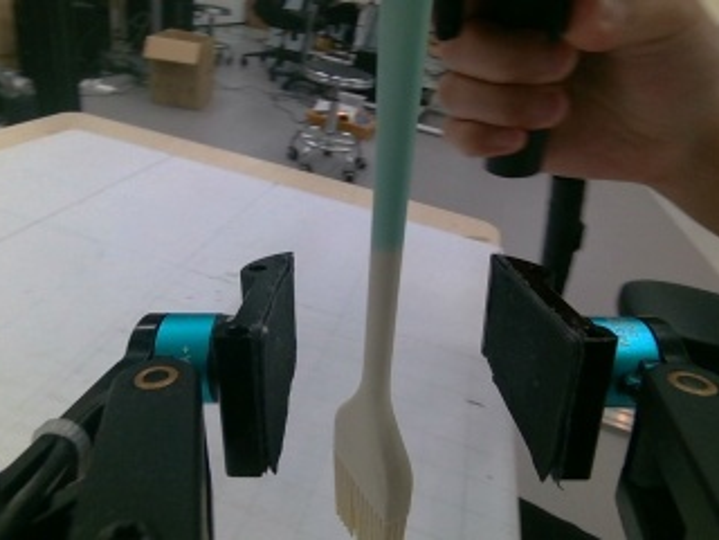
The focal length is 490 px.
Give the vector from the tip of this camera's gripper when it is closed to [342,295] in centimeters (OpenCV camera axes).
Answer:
(-1.9, 1.2, 25.8)

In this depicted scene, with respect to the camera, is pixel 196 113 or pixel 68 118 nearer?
pixel 68 118

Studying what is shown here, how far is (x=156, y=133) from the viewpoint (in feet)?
2.07

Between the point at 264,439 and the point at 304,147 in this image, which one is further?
the point at 304,147

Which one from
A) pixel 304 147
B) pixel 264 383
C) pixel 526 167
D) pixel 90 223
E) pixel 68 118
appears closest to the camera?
pixel 264 383

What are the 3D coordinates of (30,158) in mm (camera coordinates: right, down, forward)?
(-326, -110, 468)

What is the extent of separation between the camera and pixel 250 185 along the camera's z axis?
515 millimetres

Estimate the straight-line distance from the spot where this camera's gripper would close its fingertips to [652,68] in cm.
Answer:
14.2

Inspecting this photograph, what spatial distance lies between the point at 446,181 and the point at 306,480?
102.82 inches

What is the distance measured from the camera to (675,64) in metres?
0.17

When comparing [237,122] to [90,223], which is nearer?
[90,223]

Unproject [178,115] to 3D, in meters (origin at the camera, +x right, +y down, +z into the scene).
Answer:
(-1.053, -0.895, 2.795)

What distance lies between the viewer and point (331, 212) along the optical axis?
0.50 m

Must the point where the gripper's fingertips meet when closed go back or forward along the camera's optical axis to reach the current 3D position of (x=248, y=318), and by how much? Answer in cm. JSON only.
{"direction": "back", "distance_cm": 3.6}

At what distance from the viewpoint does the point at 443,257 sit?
462 millimetres

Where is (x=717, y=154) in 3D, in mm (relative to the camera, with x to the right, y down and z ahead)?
(142, -46, 196)

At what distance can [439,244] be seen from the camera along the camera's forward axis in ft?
1.59

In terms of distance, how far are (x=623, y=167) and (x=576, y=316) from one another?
16.2cm

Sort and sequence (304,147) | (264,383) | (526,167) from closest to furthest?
(264,383)
(526,167)
(304,147)

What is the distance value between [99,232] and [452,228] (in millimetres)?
347

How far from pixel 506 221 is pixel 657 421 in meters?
2.44

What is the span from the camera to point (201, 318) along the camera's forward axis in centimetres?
8.3

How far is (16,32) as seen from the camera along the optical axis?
2793 millimetres

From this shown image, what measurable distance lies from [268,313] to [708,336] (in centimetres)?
35.8

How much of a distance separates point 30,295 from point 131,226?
0.11 metres

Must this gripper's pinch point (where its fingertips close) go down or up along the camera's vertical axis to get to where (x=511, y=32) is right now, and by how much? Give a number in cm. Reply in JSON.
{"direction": "up", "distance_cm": 8.8}

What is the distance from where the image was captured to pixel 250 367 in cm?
7.5
